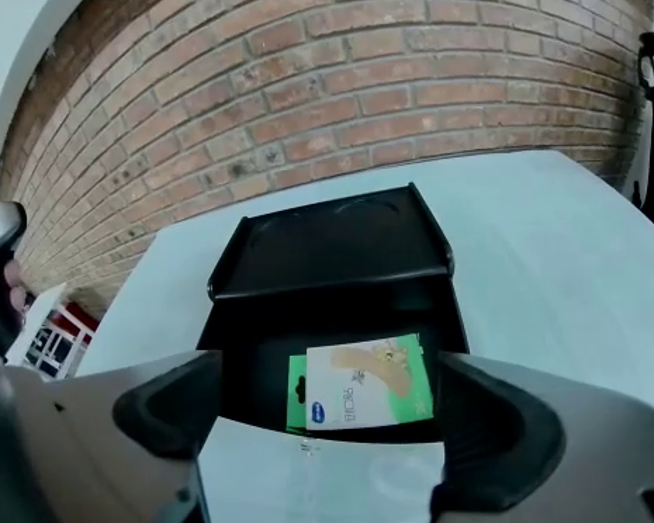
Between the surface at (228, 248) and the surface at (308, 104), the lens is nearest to the surface at (228, 248).
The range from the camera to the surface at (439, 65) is 29.1 centimetres.
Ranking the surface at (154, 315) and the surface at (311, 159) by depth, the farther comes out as the surface at (311, 159).
